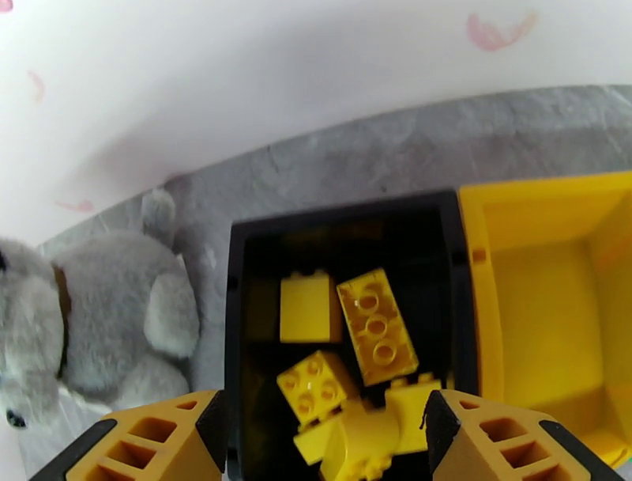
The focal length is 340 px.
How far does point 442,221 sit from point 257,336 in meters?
0.111

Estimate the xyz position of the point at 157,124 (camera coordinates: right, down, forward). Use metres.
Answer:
(-0.142, -0.101, 0.246)

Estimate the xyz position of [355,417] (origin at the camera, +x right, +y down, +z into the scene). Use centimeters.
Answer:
(1.6, 8.9, 15.3)

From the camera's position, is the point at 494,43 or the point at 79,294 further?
the point at 494,43

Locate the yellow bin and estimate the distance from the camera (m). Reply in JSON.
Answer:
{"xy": [545, 301], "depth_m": 0.181}

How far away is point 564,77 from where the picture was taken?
0.212 metres

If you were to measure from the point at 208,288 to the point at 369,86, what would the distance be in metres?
0.208

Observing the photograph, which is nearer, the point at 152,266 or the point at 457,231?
the point at 457,231

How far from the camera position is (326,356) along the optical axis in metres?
0.182

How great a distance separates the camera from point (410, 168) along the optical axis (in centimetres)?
24.5

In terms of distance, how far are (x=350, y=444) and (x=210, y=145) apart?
0.265 meters

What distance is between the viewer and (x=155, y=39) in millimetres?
171

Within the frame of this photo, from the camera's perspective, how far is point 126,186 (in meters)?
0.318

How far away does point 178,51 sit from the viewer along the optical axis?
186 mm

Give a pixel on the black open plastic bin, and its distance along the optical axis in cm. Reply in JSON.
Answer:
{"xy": [237, 316], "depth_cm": 16.0}

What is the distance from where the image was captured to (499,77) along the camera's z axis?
22.5 centimetres

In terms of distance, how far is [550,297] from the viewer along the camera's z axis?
7.10 inches

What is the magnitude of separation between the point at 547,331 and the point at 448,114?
0.187 m

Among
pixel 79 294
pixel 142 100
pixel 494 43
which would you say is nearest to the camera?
pixel 79 294
